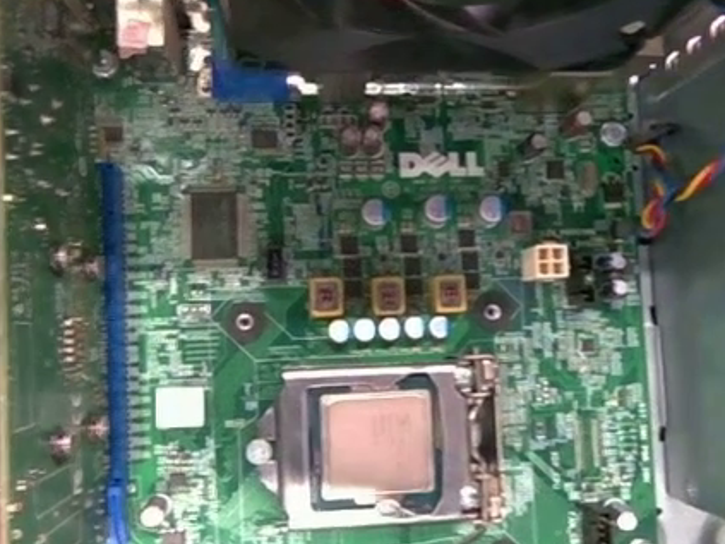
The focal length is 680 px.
From where this photo was taken, how far away is the spot at pixel <124, 215>?
A. 11 centimeters
B. 20 centimeters
-> B.
What's the depth to the spot at pixel <57, 505>?
A. 32 centimeters
B. 15 centimeters
-> B.
Taking the spot at pixel <83, 467> as the closer one, how much farther is the spot at pixel <263, 371>?
A. 4 centimeters
B. 7 centimeters
-> A.
Tell me how far into the scene the spot at pixel <487, 174> sits, measured from the camera.
A. 3 centimeters
B. 6 centimeters
C. 11 centimeters
D. 21 centimeters
-> D.
Quick one: depth of the spot at pixel <232, 187>?
A. 13 centimeters
B. 51 centimeters
C. 32 centimeters
D. 21 centimeters
-> D.
